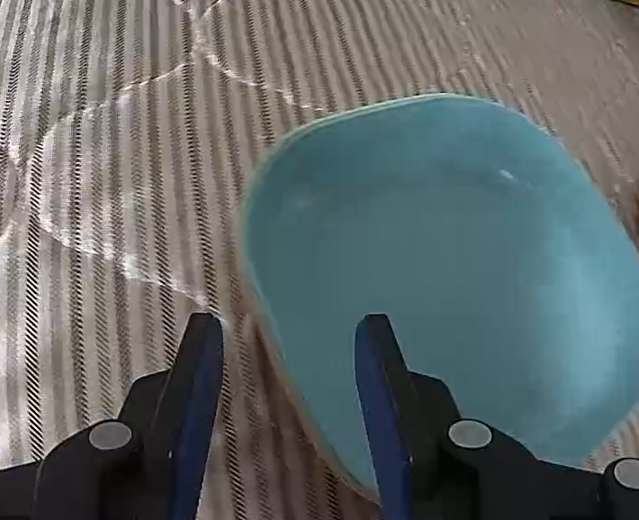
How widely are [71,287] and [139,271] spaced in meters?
0.025

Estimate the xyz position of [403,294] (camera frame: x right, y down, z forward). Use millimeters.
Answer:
(31, 13, 201)

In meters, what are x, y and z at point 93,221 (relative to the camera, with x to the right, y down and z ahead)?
(-0.083, -0.013, 0.190)

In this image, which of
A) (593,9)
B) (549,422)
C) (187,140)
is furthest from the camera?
(593,9)

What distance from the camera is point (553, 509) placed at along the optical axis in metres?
0.070

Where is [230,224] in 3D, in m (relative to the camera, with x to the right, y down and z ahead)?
(-0.033, -0.013, 0.206)

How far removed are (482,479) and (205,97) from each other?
0.197 metres

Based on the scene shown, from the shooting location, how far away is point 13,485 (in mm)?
64

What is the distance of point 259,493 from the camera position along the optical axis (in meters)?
0.169

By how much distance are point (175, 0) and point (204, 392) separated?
0.222 meters

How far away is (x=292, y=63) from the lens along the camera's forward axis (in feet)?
0.811

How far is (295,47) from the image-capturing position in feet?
0.825

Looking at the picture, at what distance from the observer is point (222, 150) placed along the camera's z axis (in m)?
0.218

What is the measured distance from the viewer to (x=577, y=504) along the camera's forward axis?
0.071m

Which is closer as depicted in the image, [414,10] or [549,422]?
[549,422]

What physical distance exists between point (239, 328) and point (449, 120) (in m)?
0.113

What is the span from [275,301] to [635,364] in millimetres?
134

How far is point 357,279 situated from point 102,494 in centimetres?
14.3

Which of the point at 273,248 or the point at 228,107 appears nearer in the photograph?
the point at 273,248

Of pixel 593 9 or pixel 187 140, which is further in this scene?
pixel 593 9

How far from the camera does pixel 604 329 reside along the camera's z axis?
7.73 inches

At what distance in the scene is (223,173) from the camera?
0.214m

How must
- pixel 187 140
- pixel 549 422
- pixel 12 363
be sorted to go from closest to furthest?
pixel 12 363
pixel 549 422
pixel 187 140
